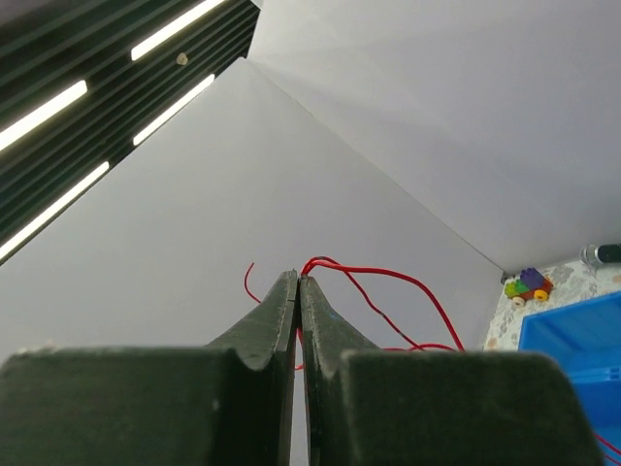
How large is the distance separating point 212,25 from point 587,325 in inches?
149.10

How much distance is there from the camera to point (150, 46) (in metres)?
2.781

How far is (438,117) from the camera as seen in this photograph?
866 millimetres

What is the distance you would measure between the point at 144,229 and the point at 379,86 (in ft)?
2.038

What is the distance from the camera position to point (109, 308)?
731 millimetres

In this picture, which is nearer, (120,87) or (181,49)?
(120,87)

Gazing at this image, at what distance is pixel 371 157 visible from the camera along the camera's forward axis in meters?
1.065

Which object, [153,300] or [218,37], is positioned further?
[218,37]

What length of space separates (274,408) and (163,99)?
12.596ft

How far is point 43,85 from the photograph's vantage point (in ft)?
7.185

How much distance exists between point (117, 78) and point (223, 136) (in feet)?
7.698

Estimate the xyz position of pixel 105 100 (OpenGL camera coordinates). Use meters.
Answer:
(-1.462, 1.006, -2.788)

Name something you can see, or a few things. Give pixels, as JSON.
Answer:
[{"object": "red cable", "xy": [388, 272]}]

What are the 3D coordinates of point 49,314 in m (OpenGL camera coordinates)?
(-0.467, -0.143, -0.694)

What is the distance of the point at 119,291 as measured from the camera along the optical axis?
747 mm

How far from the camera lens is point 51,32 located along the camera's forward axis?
2058 mm

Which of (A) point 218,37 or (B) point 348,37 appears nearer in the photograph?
(B) point 348,37

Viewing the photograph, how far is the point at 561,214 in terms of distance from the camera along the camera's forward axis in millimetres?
879
